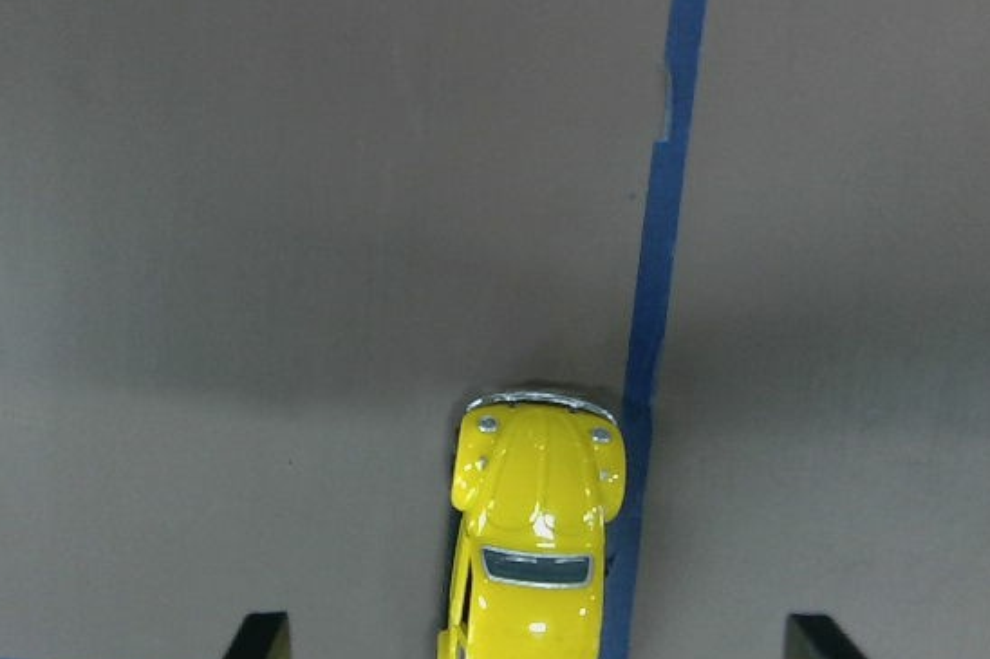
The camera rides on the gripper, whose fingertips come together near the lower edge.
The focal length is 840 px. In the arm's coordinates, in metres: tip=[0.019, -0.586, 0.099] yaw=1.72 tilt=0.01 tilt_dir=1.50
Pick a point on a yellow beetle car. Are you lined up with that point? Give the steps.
Yellow beetle car: pixel (541, 459)
Spot straight below the gripper: (513, 529)
Offset right in the image ≈ 0.007 m
Offset up in the image ≈ 0.016 m
Image right, in the arm's axes = (cos(yaw), sin(yaw)) = (cos(1.72), sin(1.72)) = (-0.149, 0.989)
Image up, in the arm's axes = (-sin(yaw), cos(yaw)) = (-0.989, -0.149)
Move = offset right × image right + offset up × image up = 0.007 × (-0.149, 0.989) + 0.016 × (-0.989, -0.149) = (-0.017, 0.005) m
New position = tip + move = (0.019, -0.586) + (-0.017, 0.005) = (0.002, -0.581) m
Distance to move = √((-0.017)² + 0.005²) = 0.018 m
Lined up (within 0.02 m)? 0.018 < 0.02, so yes
